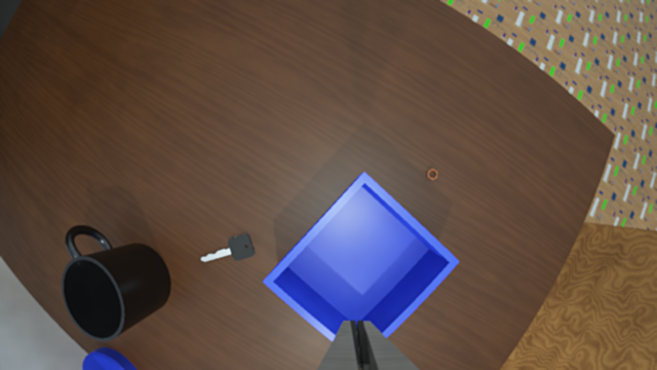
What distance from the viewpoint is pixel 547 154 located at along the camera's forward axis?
300mm

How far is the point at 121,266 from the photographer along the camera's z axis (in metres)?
0.242

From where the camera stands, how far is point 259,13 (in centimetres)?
31.1

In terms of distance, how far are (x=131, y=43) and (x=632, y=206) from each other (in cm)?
162.2

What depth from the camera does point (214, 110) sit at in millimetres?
311

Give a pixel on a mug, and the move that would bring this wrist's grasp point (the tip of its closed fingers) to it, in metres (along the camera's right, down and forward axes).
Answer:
(98, 292), offset (-0.249, 0.050, 0.138)

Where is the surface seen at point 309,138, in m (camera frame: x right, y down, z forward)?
(-0.018, -0.043, 0.307)

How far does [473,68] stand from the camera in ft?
0.997

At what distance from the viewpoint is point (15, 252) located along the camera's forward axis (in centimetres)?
31.7

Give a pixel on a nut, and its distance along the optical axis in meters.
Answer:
(434, 172), 0.300 meters

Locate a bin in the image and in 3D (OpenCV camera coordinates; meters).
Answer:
(361, 263), at (0.031, 0.072, 0.301)

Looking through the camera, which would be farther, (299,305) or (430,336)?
(430,336)

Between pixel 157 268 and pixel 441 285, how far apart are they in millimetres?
279

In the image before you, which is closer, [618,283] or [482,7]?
[618,283]

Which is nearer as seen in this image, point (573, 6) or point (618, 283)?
point (618, 283)

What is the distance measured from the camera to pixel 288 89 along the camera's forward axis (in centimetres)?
30.9

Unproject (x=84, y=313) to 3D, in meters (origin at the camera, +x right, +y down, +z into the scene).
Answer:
(-0.231, 0.122, 0.240)

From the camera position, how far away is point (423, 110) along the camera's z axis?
30.5 cm

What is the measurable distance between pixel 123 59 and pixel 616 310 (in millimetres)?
858

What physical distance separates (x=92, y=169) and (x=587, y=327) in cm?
84.0

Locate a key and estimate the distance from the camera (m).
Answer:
(235, 249), 0.304 m
